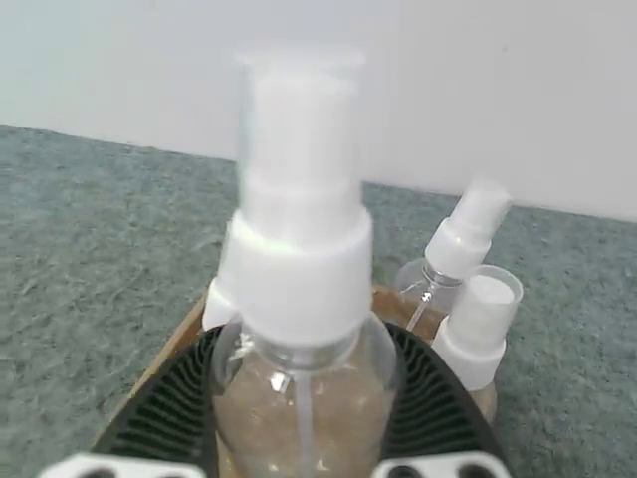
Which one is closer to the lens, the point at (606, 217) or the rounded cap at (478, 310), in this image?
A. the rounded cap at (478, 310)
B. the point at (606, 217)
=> A
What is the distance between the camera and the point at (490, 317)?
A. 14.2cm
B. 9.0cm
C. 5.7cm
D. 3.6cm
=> A
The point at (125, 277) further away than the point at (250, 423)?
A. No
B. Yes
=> B
